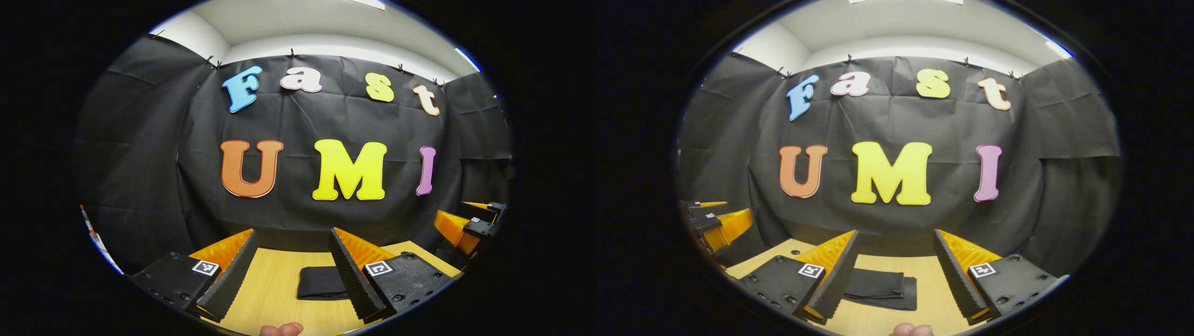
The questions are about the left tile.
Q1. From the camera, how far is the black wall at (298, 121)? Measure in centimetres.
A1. Estimated at 66.5 cm.

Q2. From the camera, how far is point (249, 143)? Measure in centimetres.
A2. Estimated at 67.1 cm.

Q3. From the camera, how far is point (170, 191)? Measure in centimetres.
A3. Estimated at 57.6 cm.

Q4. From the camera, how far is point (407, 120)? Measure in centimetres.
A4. Estimated at 65.5 cm.

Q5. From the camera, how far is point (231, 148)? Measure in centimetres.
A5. Estimated at 66.9 cm.

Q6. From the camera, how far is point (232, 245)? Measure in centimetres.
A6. Estimated at 9.9 cm.

